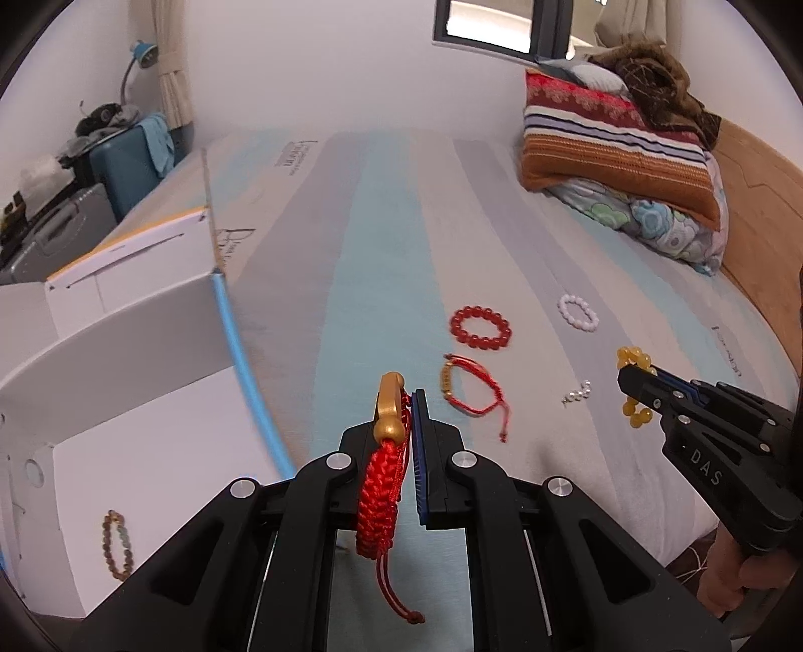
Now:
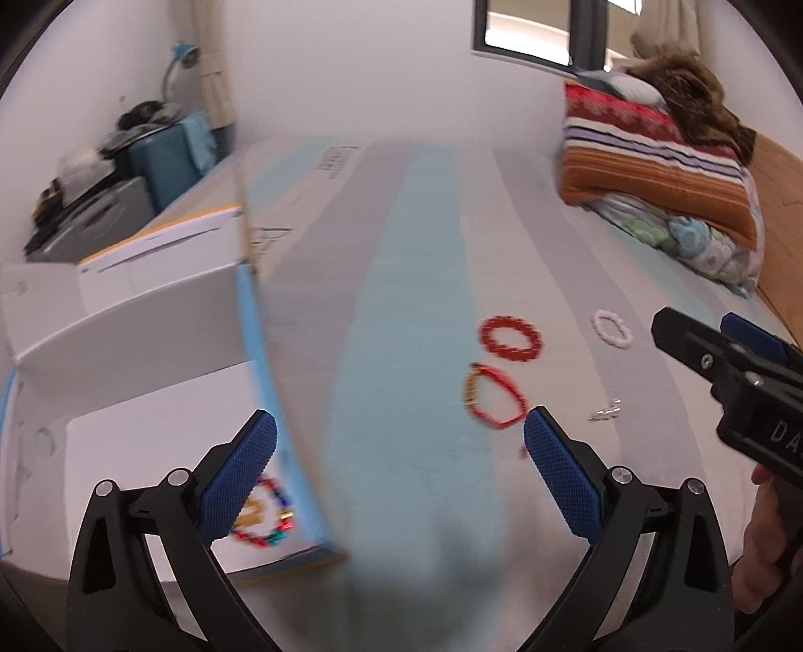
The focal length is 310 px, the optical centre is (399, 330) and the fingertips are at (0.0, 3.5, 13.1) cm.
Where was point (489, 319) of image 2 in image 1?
[458, 311]
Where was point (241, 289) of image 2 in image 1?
[219, 299]
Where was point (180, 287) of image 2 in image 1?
[155, 301]
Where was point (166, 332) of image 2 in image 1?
[143, 348]
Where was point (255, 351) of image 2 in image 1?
[235, 359]
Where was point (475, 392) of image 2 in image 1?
[451, 382]
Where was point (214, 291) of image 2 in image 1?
[189, 302]
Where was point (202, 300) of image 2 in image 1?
[176, 312]
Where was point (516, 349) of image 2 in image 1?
[486, 338]
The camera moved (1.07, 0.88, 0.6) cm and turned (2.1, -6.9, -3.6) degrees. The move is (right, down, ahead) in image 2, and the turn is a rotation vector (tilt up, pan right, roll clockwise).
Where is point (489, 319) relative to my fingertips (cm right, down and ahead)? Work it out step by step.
Same point in image 1: (458, 311)
Lens distortion: small
Without the rotation = (458, 311) rotated by (-2.1, 6.9, 3.6) degrees = (498, 327)
Shift in x = 498 - 489 = 9 px, too small to triangulate
Depth by eye ≈ 36.5 cm
Right of the camera ≈ 10.9 cm
Down from the camera ≈ -1.3 cm
From the fingertips = (right, down, depth) - fingertips = (10.9, -1.3, 36.5) - (0.0, 3.5, 13.1) = (10.9, -4.8, 23.4) cm
Is that point where the fingertips would close? no
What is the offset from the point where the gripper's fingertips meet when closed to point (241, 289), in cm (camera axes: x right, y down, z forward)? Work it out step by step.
Same point in image 1: (219, 299)
Lens distortion: too large to triangulate
Depth by eye ≈ 21.7 cm
Right of the camera ≈ -12.3 cm
Down from the camera ≈ -3.2 cm
From the fingertips = (right, down, depth) - fingertips = (-12.3, -3.2, 21.7) - (0.0, 3.5, 13.1) = (-12.3, -6.7, 8.6) cm
Is that point where the fingertips would close? no
